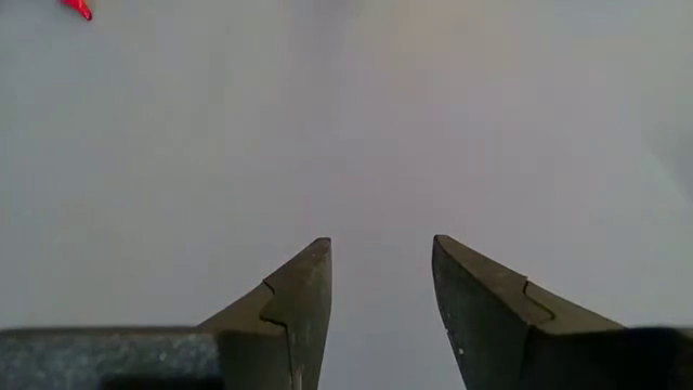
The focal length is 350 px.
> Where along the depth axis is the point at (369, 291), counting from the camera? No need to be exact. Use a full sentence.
Looking through the camera, the point at (369, 291) is about 189 millimetres away.
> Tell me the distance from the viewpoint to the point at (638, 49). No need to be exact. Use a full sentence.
The point at (638, 49) is at a depth of 246 millimetres.
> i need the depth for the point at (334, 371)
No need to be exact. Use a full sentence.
Measured from the camera, the point at (334, 371) is 173 millimetres away.
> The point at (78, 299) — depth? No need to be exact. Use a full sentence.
The point at (78, 299) is at a depth of 205 millimetres.
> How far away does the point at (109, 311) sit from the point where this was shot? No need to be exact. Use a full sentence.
In camera coordinates, the point at (109, 311) has a depth of 200 millimetres.
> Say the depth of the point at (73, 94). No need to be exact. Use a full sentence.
In this image, the depth of the point at (73, 94) is roughly 293 millimetres.
